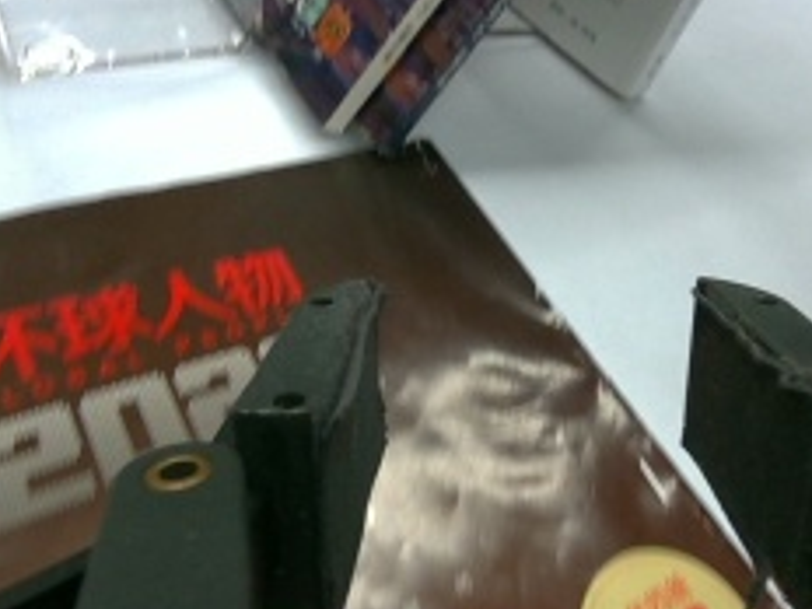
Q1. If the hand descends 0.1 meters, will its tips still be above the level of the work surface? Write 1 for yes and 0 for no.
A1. 0

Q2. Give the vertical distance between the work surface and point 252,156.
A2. 0.000 meters

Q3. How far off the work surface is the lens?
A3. 0.161 meters

